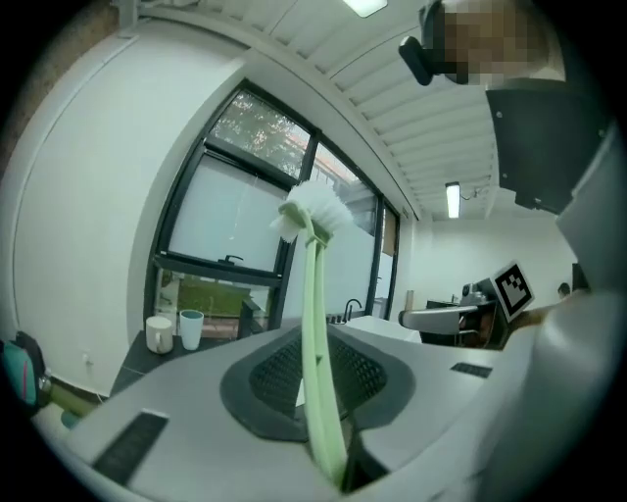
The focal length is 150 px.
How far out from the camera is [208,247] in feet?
3.76

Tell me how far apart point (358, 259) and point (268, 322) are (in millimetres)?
1847

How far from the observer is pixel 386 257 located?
3.48m

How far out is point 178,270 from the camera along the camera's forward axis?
0.91m

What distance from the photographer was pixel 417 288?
12.205 feet

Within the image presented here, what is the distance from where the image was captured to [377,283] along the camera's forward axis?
10.289 ft

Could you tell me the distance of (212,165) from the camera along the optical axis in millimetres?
1120

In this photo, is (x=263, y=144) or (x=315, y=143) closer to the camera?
(x=263, y=144)

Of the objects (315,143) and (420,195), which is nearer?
(315,143)

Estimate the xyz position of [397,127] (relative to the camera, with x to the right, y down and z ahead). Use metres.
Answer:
(1.362, -1.985, 1.847)

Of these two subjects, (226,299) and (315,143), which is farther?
(315,143)

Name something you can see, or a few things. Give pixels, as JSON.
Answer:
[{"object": "window", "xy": [235, 212]}]

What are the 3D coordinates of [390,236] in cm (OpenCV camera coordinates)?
(199.1, -30.3, 362.6)

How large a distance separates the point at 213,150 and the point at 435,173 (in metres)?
3.90

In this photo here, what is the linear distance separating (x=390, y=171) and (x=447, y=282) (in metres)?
3.40

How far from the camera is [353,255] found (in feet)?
8.36

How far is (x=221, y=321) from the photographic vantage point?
1205 mm

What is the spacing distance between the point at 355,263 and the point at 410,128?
8.276 ft
